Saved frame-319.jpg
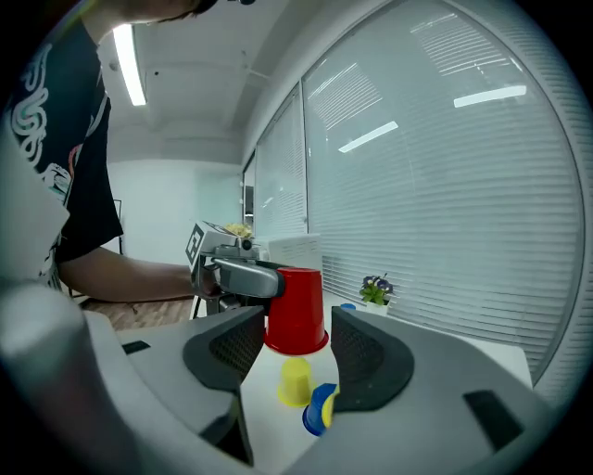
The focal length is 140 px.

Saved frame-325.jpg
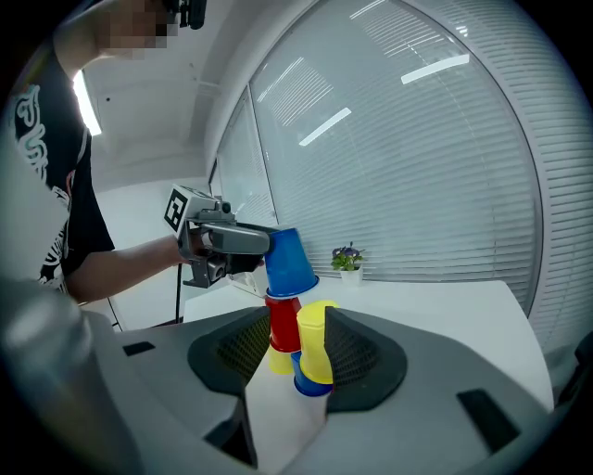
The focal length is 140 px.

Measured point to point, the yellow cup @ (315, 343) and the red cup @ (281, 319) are 6.2 centimetres apart.
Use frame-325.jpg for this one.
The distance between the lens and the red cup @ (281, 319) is 16.3 centimetres.
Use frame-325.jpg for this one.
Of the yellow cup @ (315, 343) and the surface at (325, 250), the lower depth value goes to the yellow cup @ (315, 343).
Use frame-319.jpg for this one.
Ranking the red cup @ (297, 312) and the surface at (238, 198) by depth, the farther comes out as the surface at (238, 198).
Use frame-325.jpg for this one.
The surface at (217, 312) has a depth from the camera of 48.1 centimetres.
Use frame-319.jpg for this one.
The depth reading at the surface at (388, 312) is 41.9 centimetres.
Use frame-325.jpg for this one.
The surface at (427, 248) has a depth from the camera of 33.0 centimetres.
